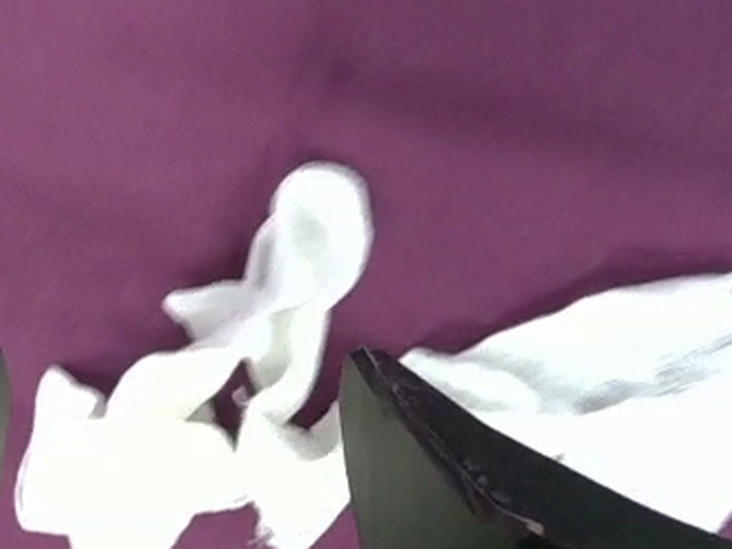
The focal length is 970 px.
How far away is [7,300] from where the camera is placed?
0.858 ft

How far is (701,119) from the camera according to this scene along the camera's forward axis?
241mm

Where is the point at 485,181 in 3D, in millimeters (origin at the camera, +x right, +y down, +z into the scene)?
(28, -23, 247)

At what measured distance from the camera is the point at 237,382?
0.851ft

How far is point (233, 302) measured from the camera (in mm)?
243

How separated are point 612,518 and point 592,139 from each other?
169mm

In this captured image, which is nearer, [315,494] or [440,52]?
[440,52]

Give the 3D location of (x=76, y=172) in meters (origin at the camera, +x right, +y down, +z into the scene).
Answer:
(-0.075, -0.026, 0.243)

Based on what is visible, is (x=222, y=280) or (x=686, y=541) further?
(x=222, y=280)

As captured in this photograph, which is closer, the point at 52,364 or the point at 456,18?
the point at 456,18

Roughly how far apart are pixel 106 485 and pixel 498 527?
7.42 inches

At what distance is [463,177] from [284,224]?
4.6cm

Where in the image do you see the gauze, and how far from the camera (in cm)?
(230,398), 26.1 cm

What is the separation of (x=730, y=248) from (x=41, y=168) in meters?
0.17

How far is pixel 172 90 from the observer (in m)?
0.23

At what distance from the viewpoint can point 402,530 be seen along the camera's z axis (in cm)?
11.1

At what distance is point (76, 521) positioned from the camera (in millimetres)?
265

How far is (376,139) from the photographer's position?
0.790ft
